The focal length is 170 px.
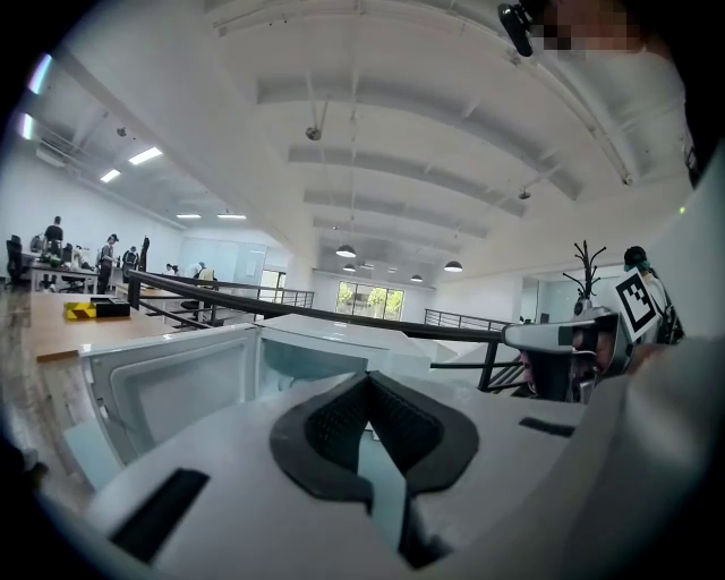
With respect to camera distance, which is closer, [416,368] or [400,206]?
[416,368]

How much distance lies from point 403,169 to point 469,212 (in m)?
1.974

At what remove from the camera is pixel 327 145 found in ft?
8.008

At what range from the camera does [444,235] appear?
14.921 ft

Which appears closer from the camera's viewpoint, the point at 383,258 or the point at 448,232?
the point at 448,232

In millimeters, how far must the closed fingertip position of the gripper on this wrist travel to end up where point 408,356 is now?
296

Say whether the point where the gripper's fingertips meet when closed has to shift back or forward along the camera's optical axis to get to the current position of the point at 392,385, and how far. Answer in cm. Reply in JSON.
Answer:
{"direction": "back", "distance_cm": 2.0}

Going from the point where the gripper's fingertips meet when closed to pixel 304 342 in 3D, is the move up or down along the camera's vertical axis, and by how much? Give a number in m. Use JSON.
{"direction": "down", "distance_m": 0.076}

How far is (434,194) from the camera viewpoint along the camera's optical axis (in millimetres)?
3223

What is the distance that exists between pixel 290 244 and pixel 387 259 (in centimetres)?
321.1

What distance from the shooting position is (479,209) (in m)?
3.288

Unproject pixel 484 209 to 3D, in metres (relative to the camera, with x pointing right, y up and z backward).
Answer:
(2.771, 1.832, -3.227)

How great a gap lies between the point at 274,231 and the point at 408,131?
2972 mm

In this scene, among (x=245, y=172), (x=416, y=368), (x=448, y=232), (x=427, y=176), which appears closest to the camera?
(x=416, y=368)

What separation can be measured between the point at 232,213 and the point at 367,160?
3404 mm

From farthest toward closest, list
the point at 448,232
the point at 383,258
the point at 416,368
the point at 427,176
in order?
the point at 383,258
the point at 448,232
the point at 427,176
the point at 416,368

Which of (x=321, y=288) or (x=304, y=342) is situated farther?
(x=321, y=288)

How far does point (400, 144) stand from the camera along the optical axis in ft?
7.431

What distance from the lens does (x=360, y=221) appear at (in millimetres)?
4632

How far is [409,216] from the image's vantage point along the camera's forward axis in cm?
401.7

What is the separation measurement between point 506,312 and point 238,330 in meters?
5.178

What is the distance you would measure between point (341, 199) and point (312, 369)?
4.155 meters

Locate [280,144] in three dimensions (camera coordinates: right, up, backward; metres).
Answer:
(-1.402, 2.487, -2.262)

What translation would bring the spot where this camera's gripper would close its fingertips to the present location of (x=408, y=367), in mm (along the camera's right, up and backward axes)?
(97, -125, -254)

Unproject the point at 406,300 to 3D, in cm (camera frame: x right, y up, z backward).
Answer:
(151.9, -39.8, -585.9)

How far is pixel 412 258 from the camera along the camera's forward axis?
575.5 centimetres

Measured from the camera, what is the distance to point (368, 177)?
120.87 inches
